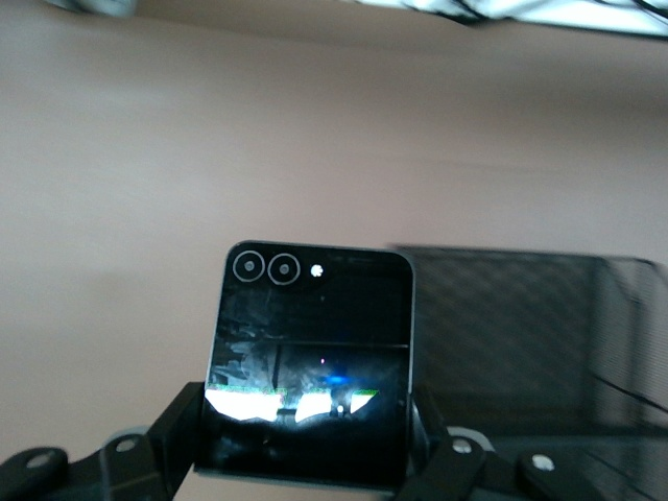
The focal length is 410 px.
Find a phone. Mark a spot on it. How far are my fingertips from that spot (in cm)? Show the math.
Where the fingertips would meet: pixel (310, 399), depth ≈ 16.4 cm
Phone: pixel (307, 386), depth ≈ 14.2 cm
Forward = object depth − fingertip depth = 14.2 − 16.4 = -2.2 cm
Right of the fingertips ≈ 0.1 cm
Down from the fingertips ≈ -1.2 cm
Straight-line distance = √(forward² + right² + down²) = √((-2.2)² + 0.1² + (-1.2)²) = 2.5 cm
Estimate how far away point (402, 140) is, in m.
0.431
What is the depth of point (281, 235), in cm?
42.2
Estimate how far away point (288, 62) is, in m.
0.420
